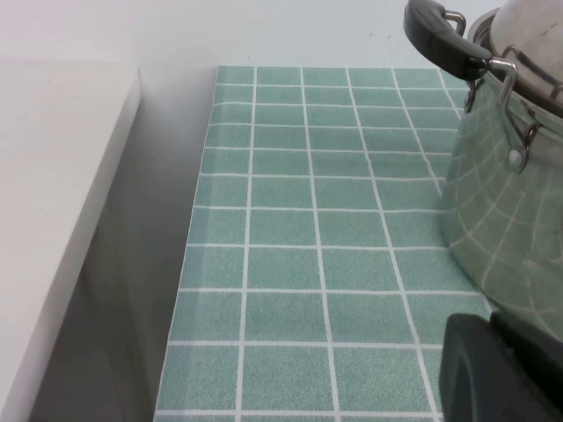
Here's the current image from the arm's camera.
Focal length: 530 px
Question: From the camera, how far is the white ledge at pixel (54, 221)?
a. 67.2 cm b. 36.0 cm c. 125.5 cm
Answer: b

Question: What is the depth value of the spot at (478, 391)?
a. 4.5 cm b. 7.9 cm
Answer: b

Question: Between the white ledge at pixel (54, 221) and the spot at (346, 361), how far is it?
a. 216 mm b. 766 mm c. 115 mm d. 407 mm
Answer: a

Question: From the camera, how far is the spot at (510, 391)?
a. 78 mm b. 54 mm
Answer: a

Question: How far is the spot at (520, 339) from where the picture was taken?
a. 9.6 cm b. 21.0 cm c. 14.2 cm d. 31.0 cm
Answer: a

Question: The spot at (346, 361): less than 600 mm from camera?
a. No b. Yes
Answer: b

